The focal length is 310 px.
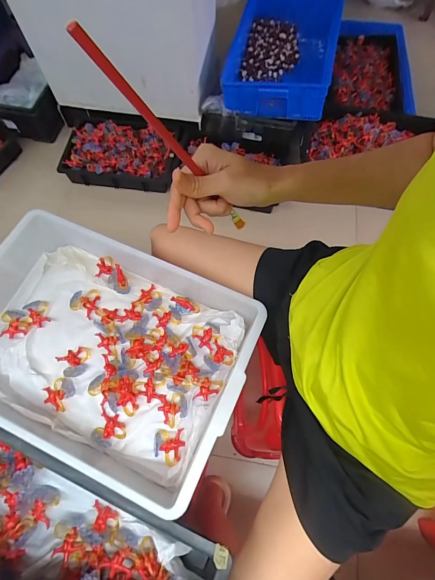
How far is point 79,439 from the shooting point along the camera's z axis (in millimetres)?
526

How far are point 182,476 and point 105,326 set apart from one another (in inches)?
11.95

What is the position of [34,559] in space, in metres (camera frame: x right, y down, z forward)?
(-0.279, 0.411, 0.476)

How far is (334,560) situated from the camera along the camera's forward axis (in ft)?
1.410

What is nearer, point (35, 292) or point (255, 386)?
point (35, 292)

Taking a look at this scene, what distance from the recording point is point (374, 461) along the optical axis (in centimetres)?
37.1

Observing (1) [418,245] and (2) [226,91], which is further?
(2) [226,91]

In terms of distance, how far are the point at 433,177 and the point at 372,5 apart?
92.67 inches

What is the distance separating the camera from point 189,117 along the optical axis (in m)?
1.392

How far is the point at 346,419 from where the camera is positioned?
1.228 ft

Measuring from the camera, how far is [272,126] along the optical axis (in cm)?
132.2

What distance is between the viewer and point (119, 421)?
21.90 inches

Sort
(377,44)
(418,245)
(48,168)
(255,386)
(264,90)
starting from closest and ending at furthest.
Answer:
(418,245) → (255,386) → (264,90) → (48,168) → (377,44)

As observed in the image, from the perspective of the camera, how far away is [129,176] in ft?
4.445

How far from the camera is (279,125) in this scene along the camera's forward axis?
1.309 metres

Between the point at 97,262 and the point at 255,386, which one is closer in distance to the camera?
the point at 97,262

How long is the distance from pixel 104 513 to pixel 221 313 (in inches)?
14.63

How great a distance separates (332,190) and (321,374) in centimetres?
22.2

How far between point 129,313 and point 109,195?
1007 mm

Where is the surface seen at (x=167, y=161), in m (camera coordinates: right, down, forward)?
(-0.219, -0.558, 1.357)

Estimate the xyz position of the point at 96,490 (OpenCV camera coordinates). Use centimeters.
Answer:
(-17.2, 28.4, 44.3)

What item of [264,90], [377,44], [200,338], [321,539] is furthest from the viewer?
[377,44]

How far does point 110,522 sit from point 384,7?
8.839ft
